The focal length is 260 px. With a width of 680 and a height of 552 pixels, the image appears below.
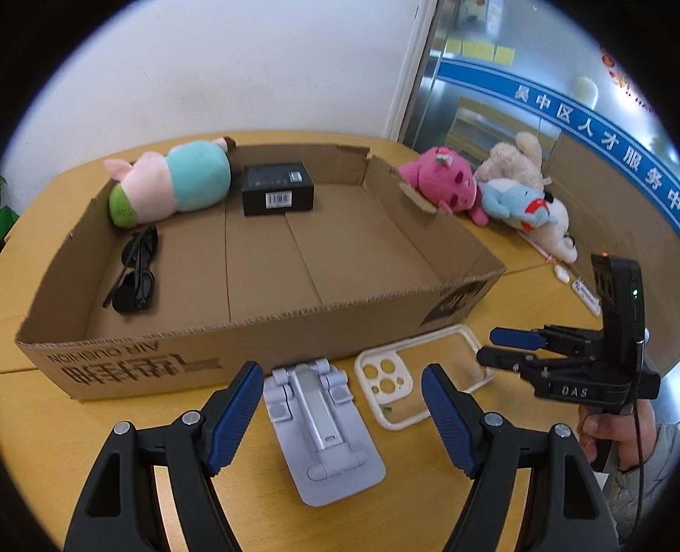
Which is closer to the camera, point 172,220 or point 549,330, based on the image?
point 549,330

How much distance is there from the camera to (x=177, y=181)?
25.4 centimetres

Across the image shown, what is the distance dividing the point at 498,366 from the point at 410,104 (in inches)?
40.55

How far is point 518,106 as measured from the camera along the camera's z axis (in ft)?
1.602

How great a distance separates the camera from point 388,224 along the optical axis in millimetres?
386

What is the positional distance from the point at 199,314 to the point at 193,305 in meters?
0.012

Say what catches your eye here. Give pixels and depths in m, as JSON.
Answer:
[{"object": "barcoded black box", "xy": [279, 191], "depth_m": 0.318}, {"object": "wooden table", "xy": [531, 297], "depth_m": 0.358}, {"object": "pig plush", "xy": [169, 182], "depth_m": 0.247}]

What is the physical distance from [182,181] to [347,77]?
2.503ft

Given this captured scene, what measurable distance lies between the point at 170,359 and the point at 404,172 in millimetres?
529

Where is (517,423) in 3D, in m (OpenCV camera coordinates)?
(0.181, 0.132, 0.199)

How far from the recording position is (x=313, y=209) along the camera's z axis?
370 millimetres

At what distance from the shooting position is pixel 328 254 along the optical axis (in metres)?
0.306

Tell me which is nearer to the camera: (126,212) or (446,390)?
(446,390)

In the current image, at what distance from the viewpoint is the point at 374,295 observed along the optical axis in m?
0.275

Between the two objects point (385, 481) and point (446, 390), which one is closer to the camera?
point (446, 390)

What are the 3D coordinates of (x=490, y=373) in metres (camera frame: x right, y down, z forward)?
(0.157, 0.082, 0.233)

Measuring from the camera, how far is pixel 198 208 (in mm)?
307

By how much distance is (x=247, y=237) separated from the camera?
0.976ft
